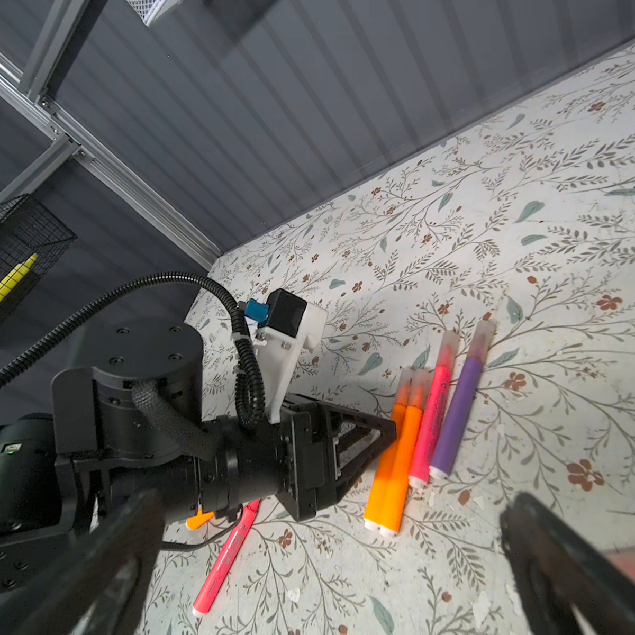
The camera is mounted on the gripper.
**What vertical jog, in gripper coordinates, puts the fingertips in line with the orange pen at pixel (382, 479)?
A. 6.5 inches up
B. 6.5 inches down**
B. 6.5 inches down

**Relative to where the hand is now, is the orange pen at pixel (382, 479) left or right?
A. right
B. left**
A. right

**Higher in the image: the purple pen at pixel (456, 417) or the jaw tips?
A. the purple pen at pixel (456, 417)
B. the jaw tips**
A. the purple pen at pixel (456, 417)

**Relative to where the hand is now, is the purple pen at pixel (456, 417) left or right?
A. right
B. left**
A. right

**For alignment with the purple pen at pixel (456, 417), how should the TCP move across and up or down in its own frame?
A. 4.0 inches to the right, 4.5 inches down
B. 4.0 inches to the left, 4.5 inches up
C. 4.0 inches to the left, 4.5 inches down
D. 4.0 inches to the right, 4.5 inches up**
A. 4.0 inches to the right, 4.5 inches down

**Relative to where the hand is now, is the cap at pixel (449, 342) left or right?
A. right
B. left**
A. right

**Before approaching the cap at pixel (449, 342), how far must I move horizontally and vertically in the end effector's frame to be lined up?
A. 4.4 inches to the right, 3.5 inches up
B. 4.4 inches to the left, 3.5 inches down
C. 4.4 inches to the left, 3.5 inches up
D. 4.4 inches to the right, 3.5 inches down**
D. 4.4 inches to the right, 3.5 inches down

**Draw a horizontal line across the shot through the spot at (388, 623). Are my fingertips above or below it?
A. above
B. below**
A. above

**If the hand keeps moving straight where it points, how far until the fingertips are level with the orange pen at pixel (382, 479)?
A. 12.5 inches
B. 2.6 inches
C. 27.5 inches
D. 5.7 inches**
D. 5.7 inches

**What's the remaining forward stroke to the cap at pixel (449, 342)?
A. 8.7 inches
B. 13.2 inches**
A. 8.7 inches

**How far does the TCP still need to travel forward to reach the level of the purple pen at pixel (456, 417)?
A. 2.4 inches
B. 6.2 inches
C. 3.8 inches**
B. 6.2 inches

